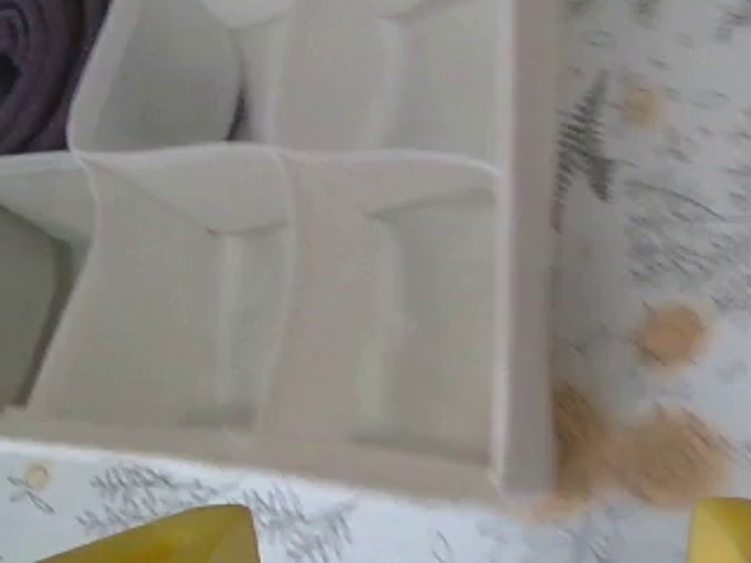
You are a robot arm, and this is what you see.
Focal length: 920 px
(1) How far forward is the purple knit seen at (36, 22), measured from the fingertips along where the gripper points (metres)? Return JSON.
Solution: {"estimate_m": 0.189}
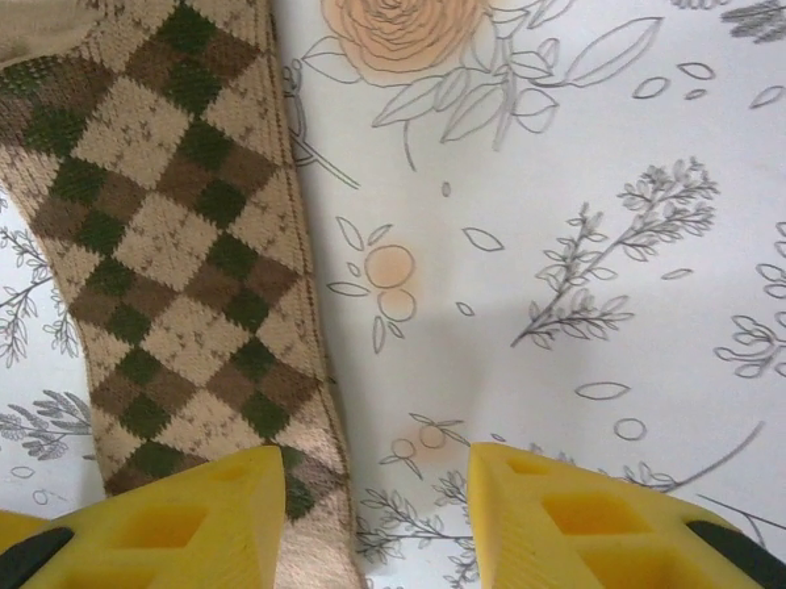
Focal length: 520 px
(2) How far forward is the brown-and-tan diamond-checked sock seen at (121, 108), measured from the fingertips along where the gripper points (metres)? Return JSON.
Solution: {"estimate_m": 0.066}
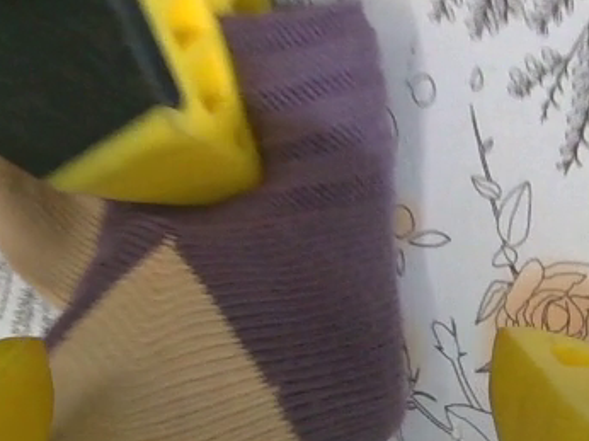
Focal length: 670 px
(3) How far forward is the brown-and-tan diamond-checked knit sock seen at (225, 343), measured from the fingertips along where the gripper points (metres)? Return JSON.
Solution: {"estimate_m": 0.011}
